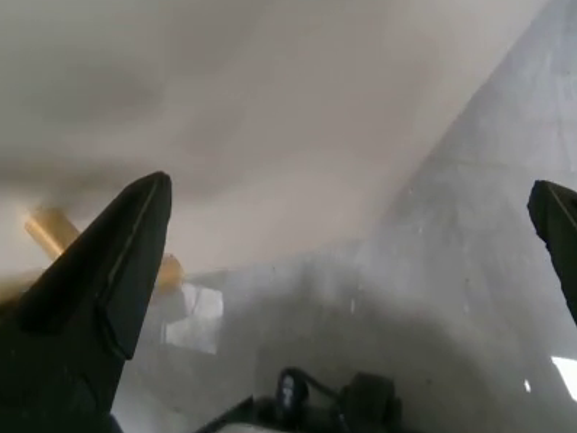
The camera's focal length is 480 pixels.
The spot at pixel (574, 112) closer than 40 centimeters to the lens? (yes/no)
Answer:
No
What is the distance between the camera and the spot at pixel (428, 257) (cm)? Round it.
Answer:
65 centimeters
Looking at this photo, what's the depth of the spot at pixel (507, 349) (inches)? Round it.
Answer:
24 inches
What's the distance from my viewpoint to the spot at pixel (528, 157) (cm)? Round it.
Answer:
59 centimeters
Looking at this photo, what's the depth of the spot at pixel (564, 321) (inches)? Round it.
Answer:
23 inches
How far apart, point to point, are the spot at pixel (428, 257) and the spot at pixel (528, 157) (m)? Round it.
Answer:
0.19 meters
